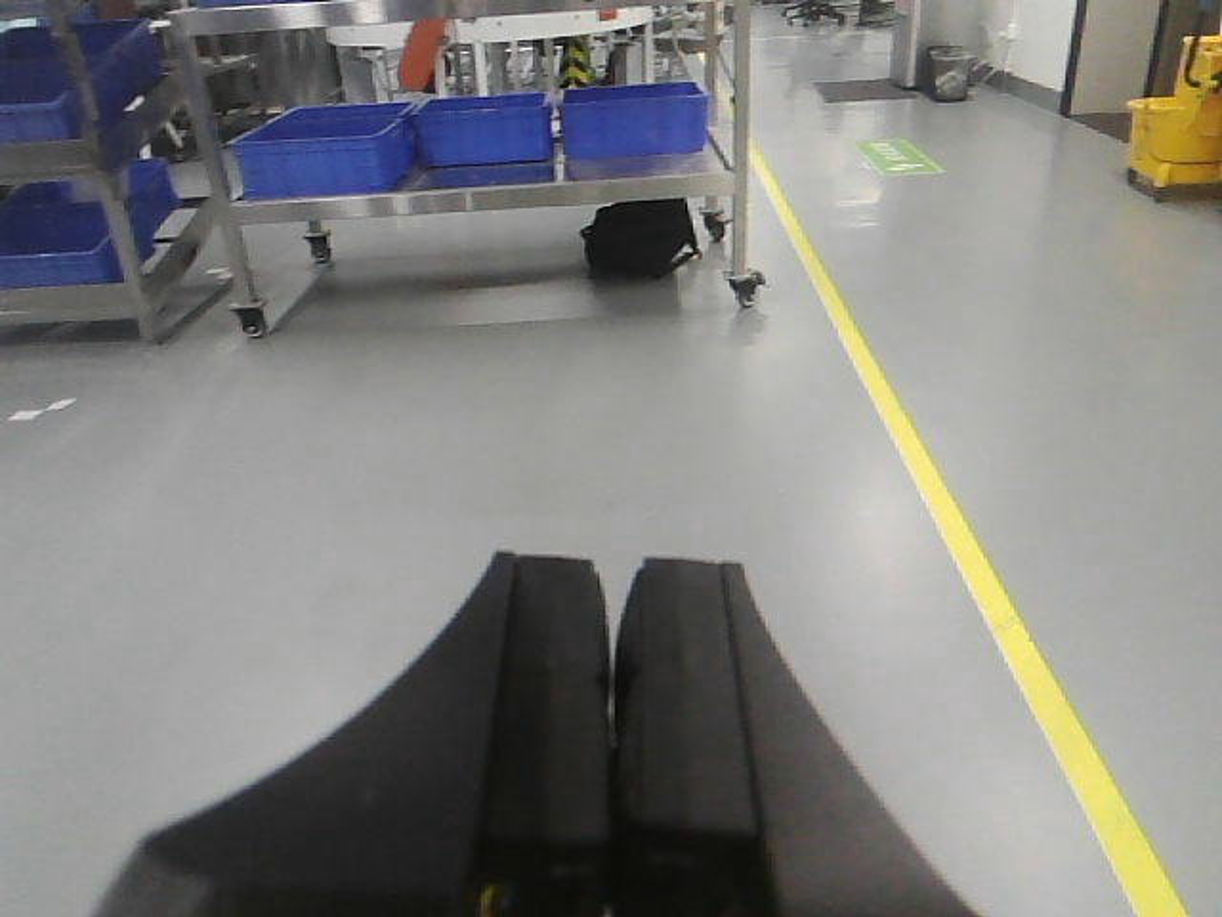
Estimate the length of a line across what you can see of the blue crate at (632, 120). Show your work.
True span ≈ 43.1 cm
Endpoints: (563, 124), (708, 116)
Span in pixels = √((708 − 563)² + (124 − 116)²) = 145 px
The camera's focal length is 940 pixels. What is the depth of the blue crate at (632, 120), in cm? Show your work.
Distance = focal length × true span ÷ span in pixels = 940 × 43.1 ÷ 145 = 279.4 cm
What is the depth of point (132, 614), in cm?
160.6
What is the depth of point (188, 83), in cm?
239.3
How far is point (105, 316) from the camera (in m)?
2.67
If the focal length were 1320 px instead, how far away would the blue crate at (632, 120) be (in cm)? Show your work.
Distance = focal length × true span ÷ span in pixels = 1320 × 43.1 ÷ 145 = 392.4 cm
